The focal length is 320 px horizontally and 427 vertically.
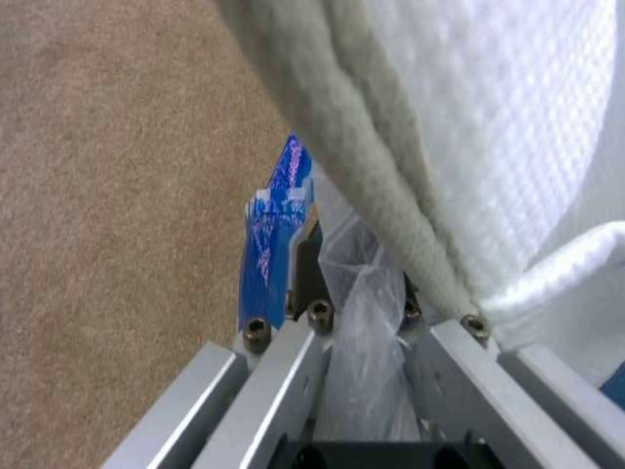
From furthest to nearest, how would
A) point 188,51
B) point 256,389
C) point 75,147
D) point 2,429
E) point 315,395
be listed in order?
point 188,51 → point 75,147 → point 2,429 → point 315,395 → point 256,389

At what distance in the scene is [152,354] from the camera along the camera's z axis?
12.33 inches

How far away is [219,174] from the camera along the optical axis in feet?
1.223

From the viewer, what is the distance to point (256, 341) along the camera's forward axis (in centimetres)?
9.1

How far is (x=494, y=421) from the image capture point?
0.066 m

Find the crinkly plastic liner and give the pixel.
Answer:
[364,306]

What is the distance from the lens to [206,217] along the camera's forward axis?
0.358 m

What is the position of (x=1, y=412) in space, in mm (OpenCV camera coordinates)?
(-276, 119, 277)

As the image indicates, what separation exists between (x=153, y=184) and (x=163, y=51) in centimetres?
13.8

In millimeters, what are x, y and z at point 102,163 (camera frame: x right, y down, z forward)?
(-232, -61, 347)

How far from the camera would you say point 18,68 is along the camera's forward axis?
0.352 m

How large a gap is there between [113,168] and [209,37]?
178 mm

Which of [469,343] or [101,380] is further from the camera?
[101,380]

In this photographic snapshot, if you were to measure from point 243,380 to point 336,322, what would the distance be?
0.107 ft

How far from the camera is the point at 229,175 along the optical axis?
375 mm

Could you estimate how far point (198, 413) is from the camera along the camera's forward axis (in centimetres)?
6.7

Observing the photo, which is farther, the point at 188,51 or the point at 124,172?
the point at 188,51

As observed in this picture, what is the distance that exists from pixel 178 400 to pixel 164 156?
1.121ft
